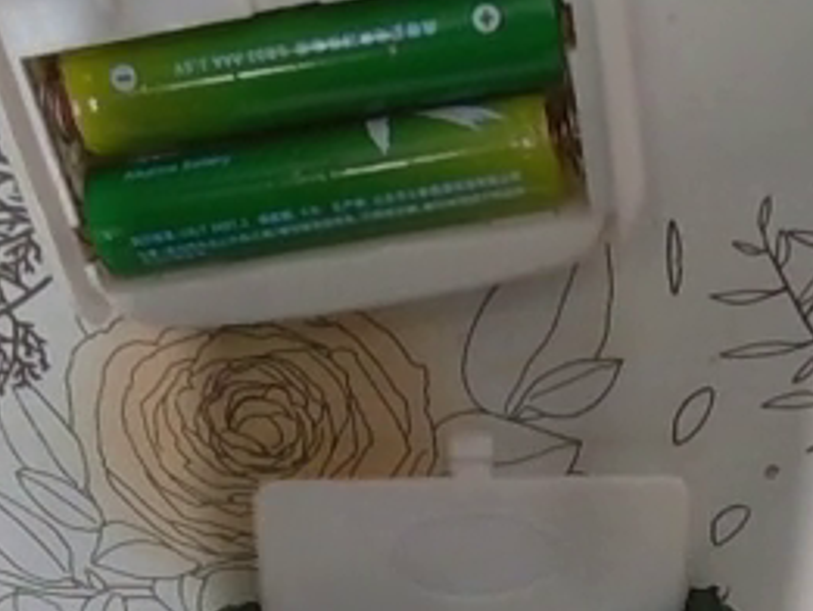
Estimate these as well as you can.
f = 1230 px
**Whats the length of the green battery at pixel 425,48
Report lengths in centimeters. Digits only.**
4.4

**depth of the green battery at pixel 425,48
Report lengths in centimeters. Digits only.**
10.0

